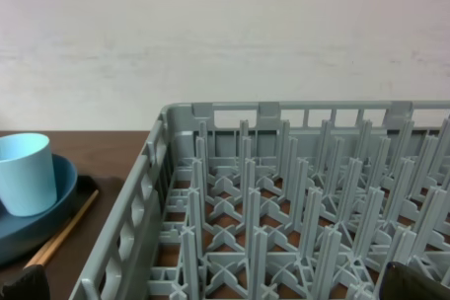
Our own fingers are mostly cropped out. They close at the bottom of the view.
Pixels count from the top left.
**Give the along-axis distance from the fingertip plane to the wooden chopstick at (50, 246).**
About 20.1 cm.

**I need the distance from the fingertips to the light blue cup.**
About 32.3 cm.

**Which way is the wooden chopstick at (50, 246), left or right of the gripper jaws?**
Left.

